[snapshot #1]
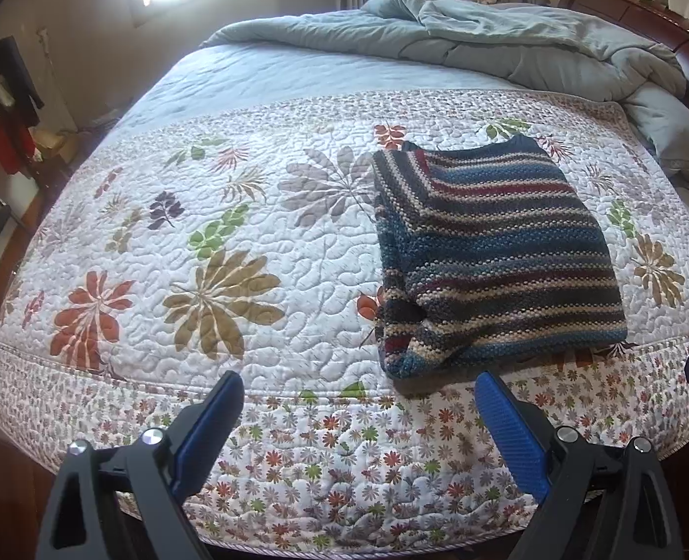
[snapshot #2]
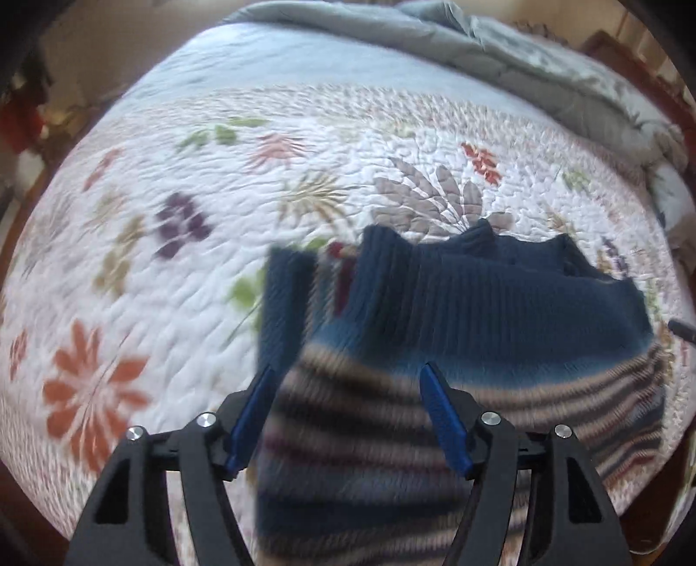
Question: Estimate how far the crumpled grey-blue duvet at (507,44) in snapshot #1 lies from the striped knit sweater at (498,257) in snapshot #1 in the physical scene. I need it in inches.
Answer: 29.4 inches

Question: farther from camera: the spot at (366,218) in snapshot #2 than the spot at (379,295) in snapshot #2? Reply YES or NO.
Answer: YES

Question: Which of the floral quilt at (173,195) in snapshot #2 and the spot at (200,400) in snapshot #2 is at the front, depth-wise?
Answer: I'd say the spot at (200,400) in snapshot #2.

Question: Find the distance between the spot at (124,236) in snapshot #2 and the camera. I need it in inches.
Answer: It's about 8.2 inches away.

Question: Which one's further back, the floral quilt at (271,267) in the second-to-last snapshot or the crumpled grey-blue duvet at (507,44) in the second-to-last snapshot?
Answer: It would be the crumpled grey-blue duvet.

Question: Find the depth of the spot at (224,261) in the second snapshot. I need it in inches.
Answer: About 8.3 inches from the camera.

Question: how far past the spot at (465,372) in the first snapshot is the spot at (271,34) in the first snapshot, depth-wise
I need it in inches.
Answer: It's 26.1 inches deeper.

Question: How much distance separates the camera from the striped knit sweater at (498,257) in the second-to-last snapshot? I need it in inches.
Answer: Its depth is about 9.4 inches.

